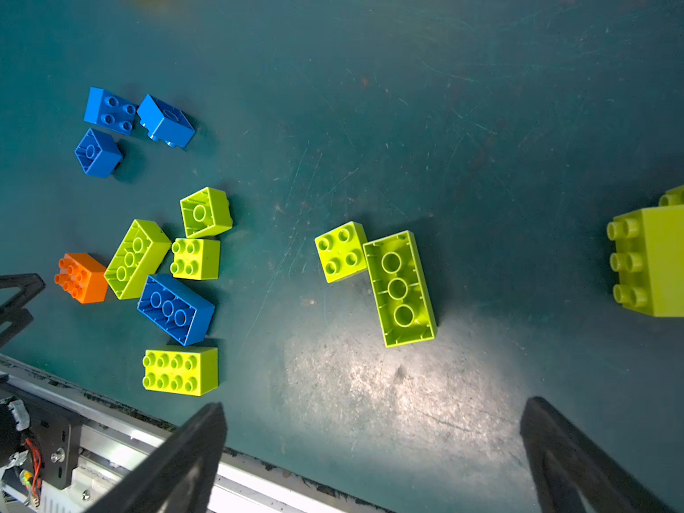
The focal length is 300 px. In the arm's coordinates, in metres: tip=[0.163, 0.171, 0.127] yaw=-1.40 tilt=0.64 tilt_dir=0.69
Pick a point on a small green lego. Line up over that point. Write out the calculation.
Small green lego: pixel (341, 251)
Going straight down, the gripper lands at: (413, 347)
Gap right in the picture ≈ -0.049 m
Gap up in the picture ≈ 0.057 m
Picture right, in the arm's axes = (cos(yaw), sin(yaw)) = (cos(-1.40), sin(-1.40)) = (0.170, -0.985)
Picture up, in the arm's axes = (-sin(yaw), cos(yaw)) = (0.985, 0.170)
Move = gap right · picture right + gap up · picture up = -0.049 · (0.170, -0.985) + 0.057 · (0.985, 0.170) = (0.048, 0.058) m
Goal = tip + move = (0.163, 0.171) + (0.048, 0.058) = (0.211, 0.229) m
Length of the move = √(0.048² + 0.058²) = 0.075 m
Lined up already (within 0.02 m)? 0.075 ≥ 0.02, so no
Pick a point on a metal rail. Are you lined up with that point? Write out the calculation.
Metal rail: pixel (257, 482)
Going straight down, the gripper lands at: (413, 347)
Gap right in the picture ≈ -0.129 m
Gap up in the picture ≈ -0.111 m
Picture right, in the arm's axes = (cos(yaw), sin(yaw)) = (cos(-1.40), sin(-1.40)) = (0.170, -0.985)
Picture up, in the arm's axes = (-sin(yaw), cos(yaw)) = (0.985, 0.170)
Move = gap right · picture right + gap up · picture up = -0.129 · (0.170, -0.985) + (-0.111) · (0.985, 0.170) = (-0.131, 0.108) m
Goal = tip + move = (0.163, 0.171) + (-0.131, 0.108) = (0.032, 0.279) m
Length of the move = √((-0.131)² + 0.108²) = 0.170 m
Lined up (within 0.02 m)? 0.170 ≥ 0.02, so no
